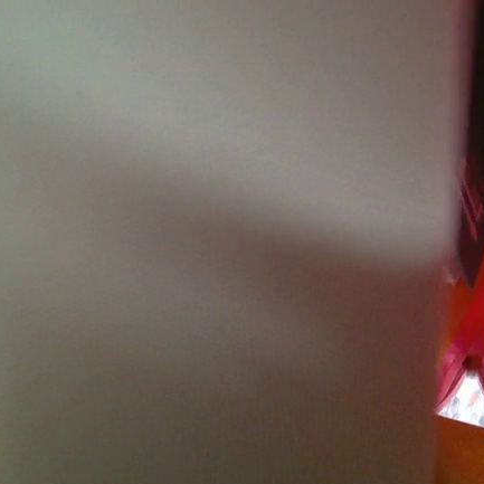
hand-cam up/down offset from the gripper axis to the box at (203, 280) (meters)	0.046 up
